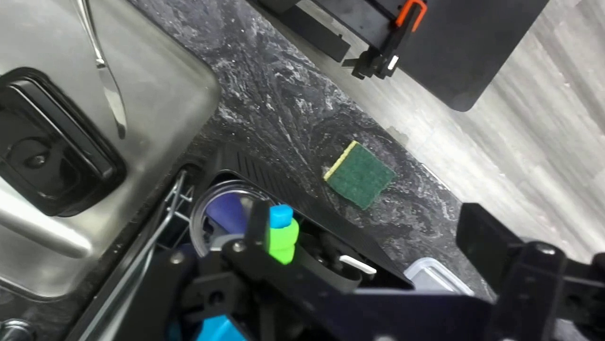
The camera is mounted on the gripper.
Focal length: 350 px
A gripper closing on the sponge seen at (360, 175) needs an opening of about 3 inches.
